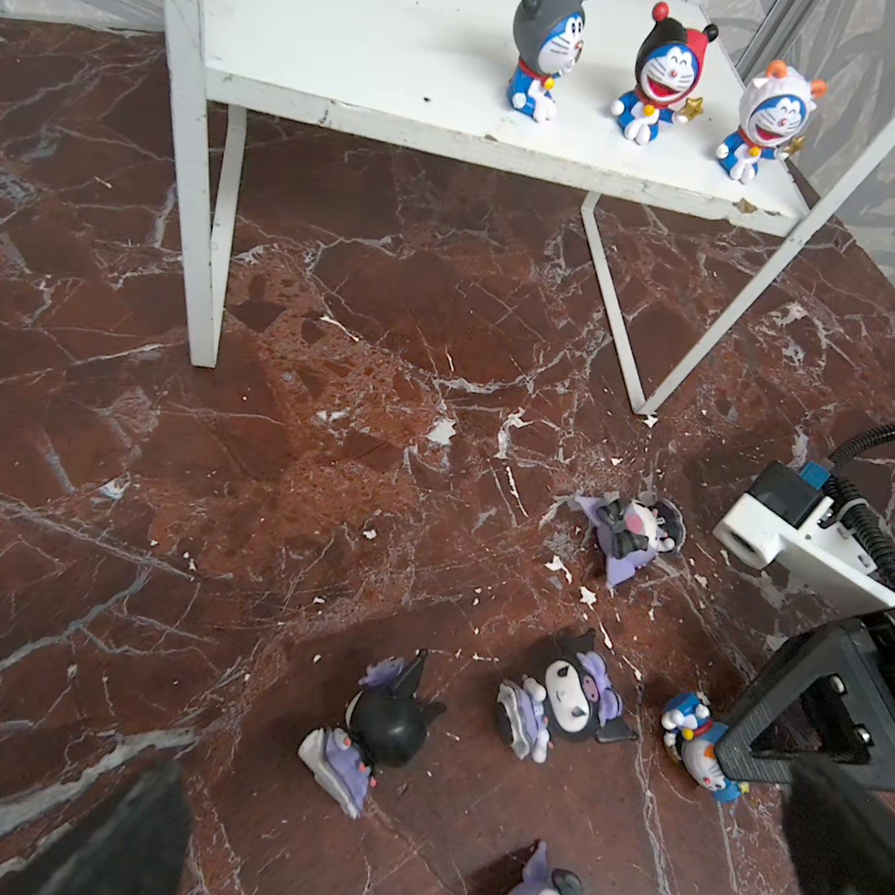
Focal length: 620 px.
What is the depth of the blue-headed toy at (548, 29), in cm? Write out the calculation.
True size ≈ 2.8 cm
Endpoints: (514, 22), (583, 38)
Size in the image = √((583 − 514)² + (38 − 22)²) = 71 px
Depth = focal length × true size ÷ size in the image = 620 × 2.8 ÷ 71 = 24.5 cm
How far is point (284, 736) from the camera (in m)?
0.269
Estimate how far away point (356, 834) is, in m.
0.260
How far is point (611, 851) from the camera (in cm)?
28.9
